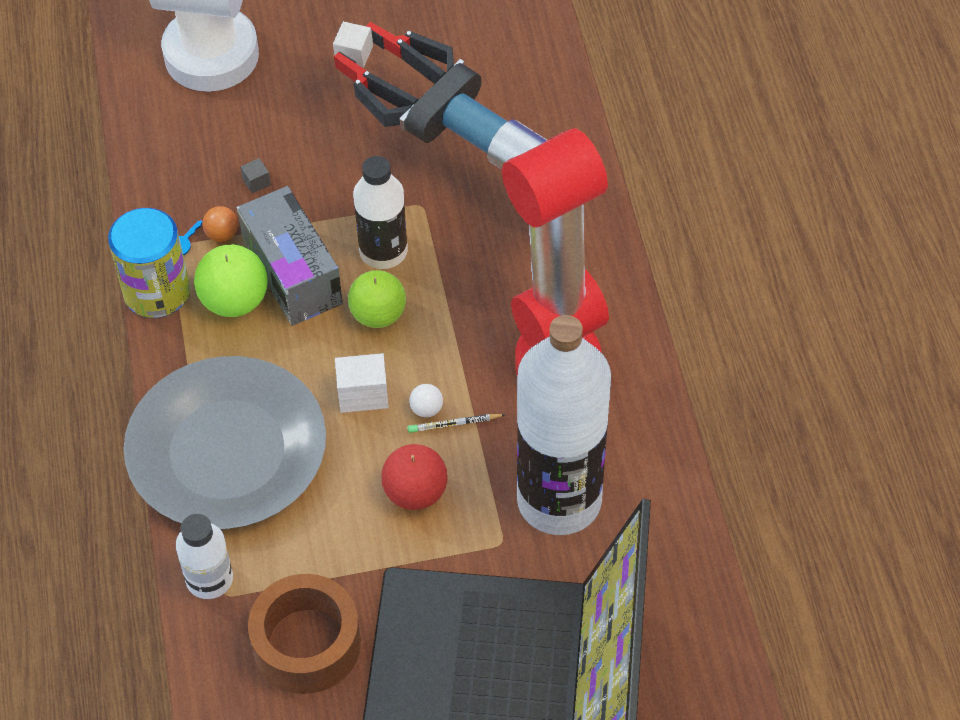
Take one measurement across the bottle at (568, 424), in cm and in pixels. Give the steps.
True size ≈ 8.5 cm
Edge pixels: (517, 423), (606, 426)
Size in pixels = √((606 - 517)² + (426 - 423)²) = 89 px
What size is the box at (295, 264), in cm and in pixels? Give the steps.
True size ≈ 14.5 cm
Edge pixels: (257, 198), (323, 311)
Size in pixels = √((323 - 257)² + (311 - 198)²) = 131 px
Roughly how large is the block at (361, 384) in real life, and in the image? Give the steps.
True size ≈ 5.9 cm
Edge pixels: (359, 356), (364, 410)
Size in pixels = √((364 - 359)² + (410 - 356)²) = 54 px
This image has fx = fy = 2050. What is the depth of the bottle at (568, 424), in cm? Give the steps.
Depth = focal length × true size / size in pixels = 2050 × 8.5 / 89 = 195.8 cm
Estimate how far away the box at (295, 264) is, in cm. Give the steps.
Depth = focal length × true size / size in pixels = 2050 × 14.5 / 131 = 226.9 cm
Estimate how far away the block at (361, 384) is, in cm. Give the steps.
Depth = focal length × true size / size in pixels = 2050 × 5.9 / 54 = 224.0 cm
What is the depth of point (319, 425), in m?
2.156
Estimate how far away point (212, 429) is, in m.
2.175
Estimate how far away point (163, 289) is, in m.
2.217
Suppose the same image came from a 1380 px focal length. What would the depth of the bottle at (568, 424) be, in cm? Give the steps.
Depth = focal length × true size / size in pixels = 1380 × 8.5 / 89 = 131.8 cm
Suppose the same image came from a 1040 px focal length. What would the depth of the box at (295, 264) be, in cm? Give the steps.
Depth = focal length × true size / size in pixels = 1040 × 14.5 / 131 = 115.1 cm
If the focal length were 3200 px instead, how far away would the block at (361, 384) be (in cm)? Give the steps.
Depth = focal length × true size / size in pixels = 3200 × 5.9 / 54 = 349.6 cm
